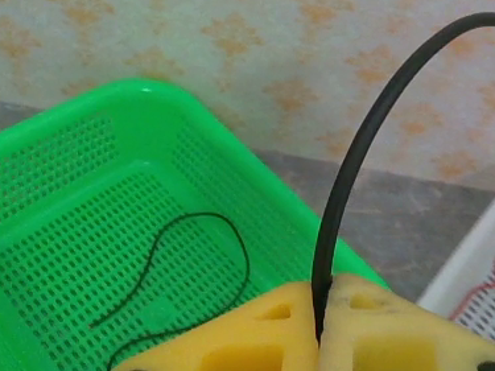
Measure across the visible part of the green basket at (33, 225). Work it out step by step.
Physical size ≈ 21.7 cm
Edge pixels: (27, 120), (156, 331)
Apparent size = √((156 - 27)² + (331 - 120)²) = 247 px
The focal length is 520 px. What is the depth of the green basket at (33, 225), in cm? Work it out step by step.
Distance from the camera = focal length × physical size / apparent size = 520 × 21.7 / 247 = 45.7 cm
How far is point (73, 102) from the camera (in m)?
0.479
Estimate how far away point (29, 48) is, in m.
0.518
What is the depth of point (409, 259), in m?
0.574
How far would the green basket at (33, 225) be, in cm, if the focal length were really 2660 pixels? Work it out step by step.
Distance from the camera = focal length × physical size / apparent size = 2660 × 21.7 / 247 = 233.7 cm
